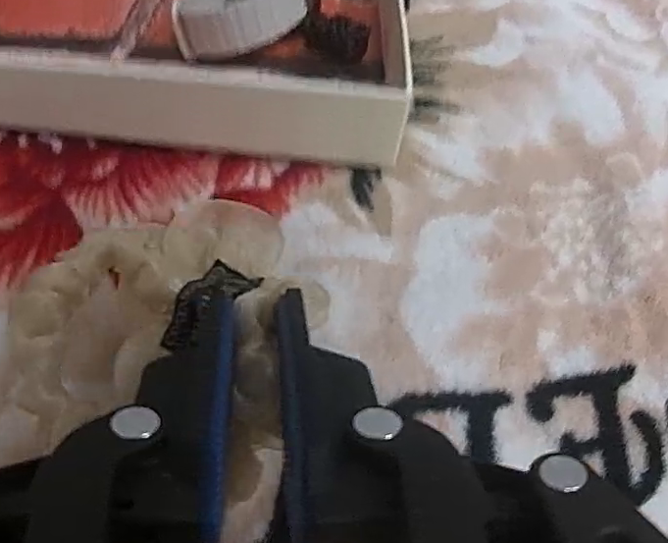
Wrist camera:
(1) How much greater is the camera distance to the surface at (133, 4) than to the surface at (159, 128)? Answer in m. Format: JSON
Solution: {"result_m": 0.064}
(2) What is the depth value of the surface at (351, 286)? Answer in m. Format: JSON
Solution: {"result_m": 0.191}
(3) Order the surface at (284, 37) and the surface at (436, 400) by distance to the camera: which is closest? Format: JSON
Solution: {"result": "surface at (436, 400)"}
(4) Give me the direct distance from the surface at (133, 4) to the surface at (351, 286). Answer in m. Format: JSON
Solution: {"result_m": 0.190}
(5) Guess how far the surface at (612, 137) is from the lens. Answer in m. Format: JSON
Solution: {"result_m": 0.239}
(6) what is distance between the surface at (284, 37) and the surface at (159, 128)
Answer in m. Format: JSON
Solution: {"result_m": 0.089}
(7) What's the distance from my viewpoint to the surface at (603, 135)? Answer in m. Format: JSON
Solution: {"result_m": 0.240}
